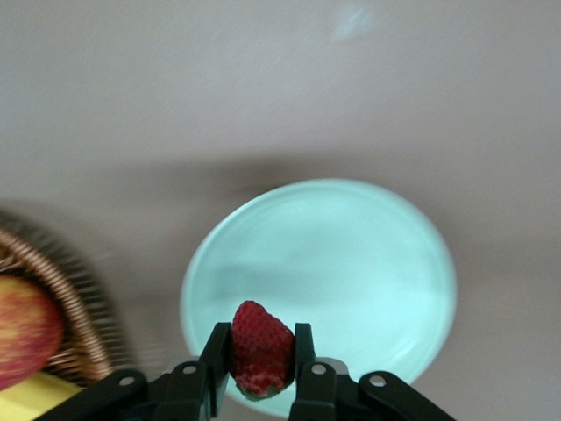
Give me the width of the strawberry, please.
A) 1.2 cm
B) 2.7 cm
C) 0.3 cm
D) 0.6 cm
B

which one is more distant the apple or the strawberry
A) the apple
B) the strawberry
A

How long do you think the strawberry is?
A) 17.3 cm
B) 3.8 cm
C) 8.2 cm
B

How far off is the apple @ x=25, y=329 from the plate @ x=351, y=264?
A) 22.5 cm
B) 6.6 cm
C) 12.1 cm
A

